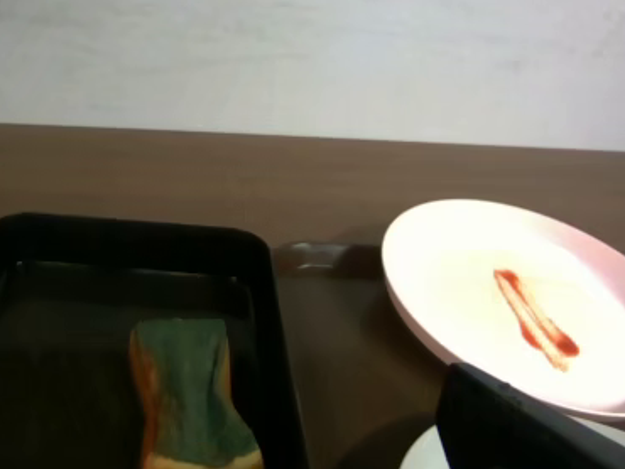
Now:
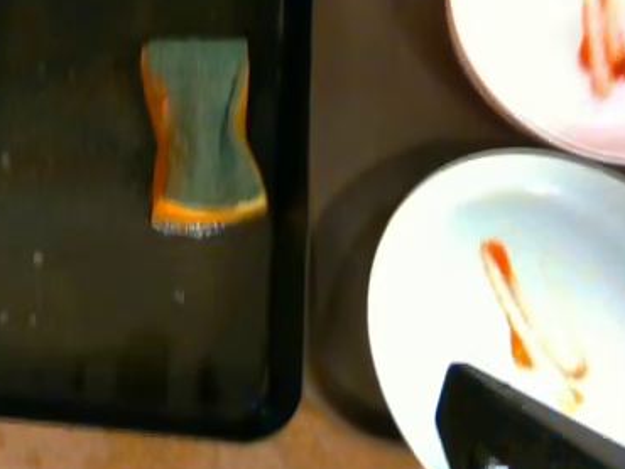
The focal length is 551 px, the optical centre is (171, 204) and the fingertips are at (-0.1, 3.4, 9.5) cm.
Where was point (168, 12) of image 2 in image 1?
[152, 311]
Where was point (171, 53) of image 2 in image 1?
[157, 328]
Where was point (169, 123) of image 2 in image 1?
[157, 388]
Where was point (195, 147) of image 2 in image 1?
[183, 404]
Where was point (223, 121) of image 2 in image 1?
[209, 383]
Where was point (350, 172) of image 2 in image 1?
[344, 449]
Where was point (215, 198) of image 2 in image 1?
[208, 454]
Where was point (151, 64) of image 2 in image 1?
[139, 340]
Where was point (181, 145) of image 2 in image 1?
[169, 403]
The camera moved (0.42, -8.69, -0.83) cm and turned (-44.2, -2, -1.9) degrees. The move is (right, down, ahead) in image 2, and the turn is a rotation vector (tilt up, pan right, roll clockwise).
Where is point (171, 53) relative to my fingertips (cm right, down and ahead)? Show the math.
Match in image 1: (157, 328)
Lens distortion: small
Corrected for the turn = (157, 328) rotated by (44.2, 2, 1.9) degrees = (180, -134)
Disparity in y = -134 - 53 = -187 px
Pixels from centre = -134 - 204 = -338 px
Depth = (focal length × move down - pixels from centre × move ahead) / disparity = (551 × (-8.69) - (-338) × (-0.83)) / (-187) = (-4788.19 - 280.54) / (-187) = -5068.73 / (-187) = 27.1 cm
Right of the camera = (x - centre x) × depth / focal length = (171 - 171) × 27.1 / 551 = 0.0 cm
Down from the camera = (y - centre y) × depth / focal length = (53 - 204) × 27.1 / 551 = -7.4 cm
Offset = (right, down, depth) - fingertips = (0.0, -7.4, 27.1) - (-0.1, 3.4, 9.5) = (0.1, -10.8, 17.6) cm
Between the fingers? no
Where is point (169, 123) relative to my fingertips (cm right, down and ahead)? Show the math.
Match in image 1: (157, 388)
Lens distortion: small
Corrected for the turn = (157, 388) rotated by (44.2, 2, 1.9) degrees = (178, -62)
Disparity in y = -62 - 123 = -185 px
Pixels from centre = -62 - 204 = -266 px
Depth = (focal length × move down - pixels from centre × move ahead) / disparity = (551 × (-8.69) - (-266) × (-0.83)) / (-185) = (-4788.19 - 220.78) / (-185) = -5008.97 / (-185) = 27.1 cm
Right of the camera = (x - centre x) × depth / focal length = (169 - 171) × 27.1 / 551 = -0.1 cm
Down from the camera = (y - centre y) × depth / focal length = (123 - 204) × 27.1 / 551 = -4.0 cm
Offset = (right, down, depth) - fingertips = (-0.1, -4.0, 27.1) - (-0.1, 3.4, 9.5) = (0.0, -7.4, 17.6) cm
Between the fingers? no
